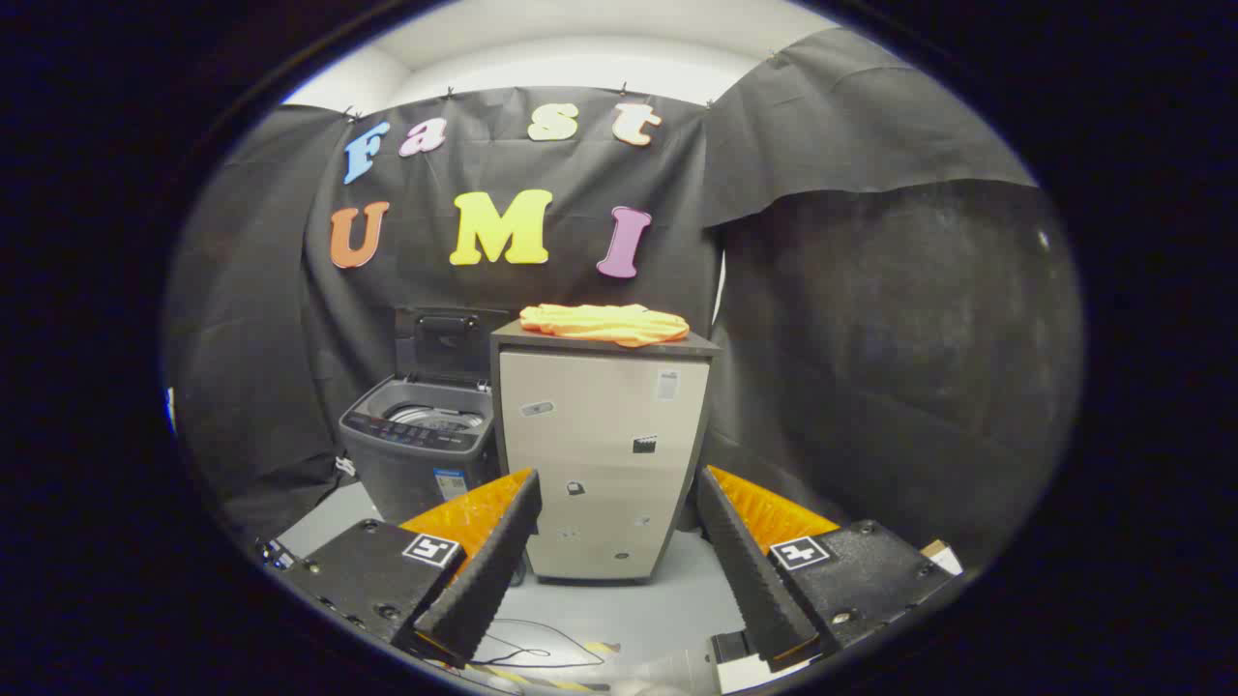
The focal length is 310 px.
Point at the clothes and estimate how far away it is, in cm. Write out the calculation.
Position in the image: (604, 323)
Opposite edges: (520, 325), (689, 326)
Size in the image = sqrt((689 - 520)^2 + (326 - 325)^2) = 169 px
Physical size ≈ 29.5 cm
Depth = focal length * physical size / size in the image = 310 * 29.5 / 169 = 54.1 cm
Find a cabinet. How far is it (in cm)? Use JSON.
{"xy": [604, 454], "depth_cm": 49.9}
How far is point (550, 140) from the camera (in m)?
0.869
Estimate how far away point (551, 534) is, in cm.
53.3
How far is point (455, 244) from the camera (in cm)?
92.4
